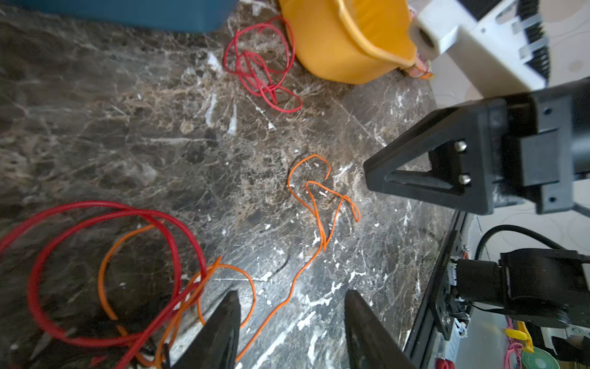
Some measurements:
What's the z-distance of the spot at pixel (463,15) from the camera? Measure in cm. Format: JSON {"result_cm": 12.3}
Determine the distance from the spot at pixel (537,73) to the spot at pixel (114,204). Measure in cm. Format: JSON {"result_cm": 23.5}
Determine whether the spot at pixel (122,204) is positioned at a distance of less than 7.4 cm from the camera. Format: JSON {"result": false}
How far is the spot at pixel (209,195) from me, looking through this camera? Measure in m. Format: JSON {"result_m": 0.136}
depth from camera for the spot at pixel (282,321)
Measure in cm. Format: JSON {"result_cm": 15.7}
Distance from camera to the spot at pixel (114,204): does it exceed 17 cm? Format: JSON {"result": false}
